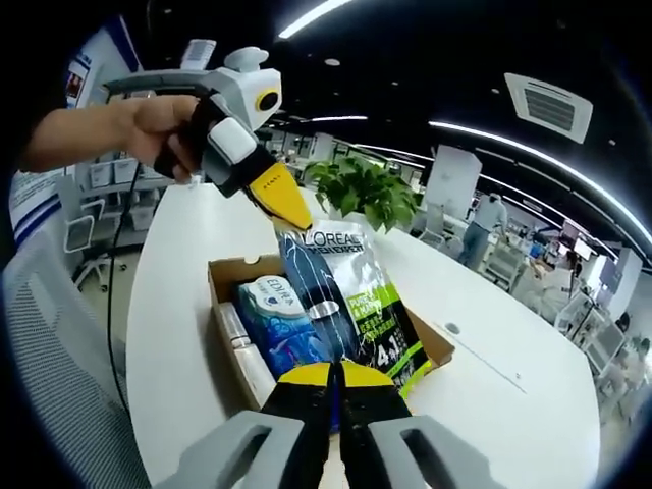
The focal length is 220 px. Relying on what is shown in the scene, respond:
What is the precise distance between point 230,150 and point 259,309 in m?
0.215

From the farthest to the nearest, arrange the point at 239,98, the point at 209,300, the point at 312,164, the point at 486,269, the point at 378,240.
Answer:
the point at 486,269
the point at 378,240
the point at 312,164
the point at 209,300
the point at 239,98

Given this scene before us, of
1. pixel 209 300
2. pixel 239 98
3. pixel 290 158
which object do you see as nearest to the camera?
pixel 239 98

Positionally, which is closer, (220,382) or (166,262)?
(220,382)

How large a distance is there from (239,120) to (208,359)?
28.0 centimetres

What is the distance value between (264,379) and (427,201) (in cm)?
565.0

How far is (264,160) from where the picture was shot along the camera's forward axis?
0.396 ft

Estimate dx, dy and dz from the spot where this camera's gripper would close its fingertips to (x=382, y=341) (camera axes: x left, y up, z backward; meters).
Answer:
(-0.024, -0.004, -0.022)

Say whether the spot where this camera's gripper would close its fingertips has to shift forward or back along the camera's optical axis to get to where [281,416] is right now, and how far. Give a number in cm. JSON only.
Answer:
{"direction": "back", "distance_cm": 6.9}

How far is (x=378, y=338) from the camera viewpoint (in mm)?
148

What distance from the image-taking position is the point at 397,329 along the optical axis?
165mm

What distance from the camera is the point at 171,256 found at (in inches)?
16.32

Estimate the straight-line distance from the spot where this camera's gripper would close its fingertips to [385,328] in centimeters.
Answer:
3.9

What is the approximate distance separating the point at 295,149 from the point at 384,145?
2630mm

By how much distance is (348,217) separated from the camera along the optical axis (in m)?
0.675

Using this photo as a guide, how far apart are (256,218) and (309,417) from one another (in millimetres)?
816

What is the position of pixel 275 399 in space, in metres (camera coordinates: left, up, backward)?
(0.023, -0.053, -0.069)

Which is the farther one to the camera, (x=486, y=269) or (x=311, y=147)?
(x=311, y=147)

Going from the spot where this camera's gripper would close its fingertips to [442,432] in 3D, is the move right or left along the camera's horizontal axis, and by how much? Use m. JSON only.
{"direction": "right", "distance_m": 0.022}

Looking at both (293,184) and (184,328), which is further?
(184,328)

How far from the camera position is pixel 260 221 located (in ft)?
2.502

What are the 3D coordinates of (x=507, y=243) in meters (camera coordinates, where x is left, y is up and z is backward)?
(-2.426, 0.257, -2.315)

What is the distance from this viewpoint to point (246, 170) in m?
0.119

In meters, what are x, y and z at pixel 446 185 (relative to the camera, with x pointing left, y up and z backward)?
(-2.893, 1.984, -4.822)

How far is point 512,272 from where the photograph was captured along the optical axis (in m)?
2.233

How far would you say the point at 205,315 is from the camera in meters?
0.302

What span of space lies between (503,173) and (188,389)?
6.877m
